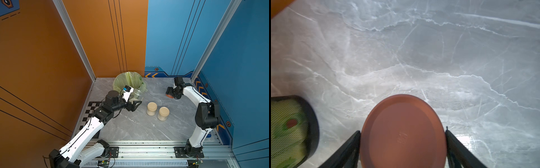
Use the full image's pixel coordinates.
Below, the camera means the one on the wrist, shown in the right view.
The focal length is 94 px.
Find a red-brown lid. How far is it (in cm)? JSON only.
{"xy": [402, 116], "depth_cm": 8.8}
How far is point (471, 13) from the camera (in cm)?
15.9
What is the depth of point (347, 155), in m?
0.07
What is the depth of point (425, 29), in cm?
17.9
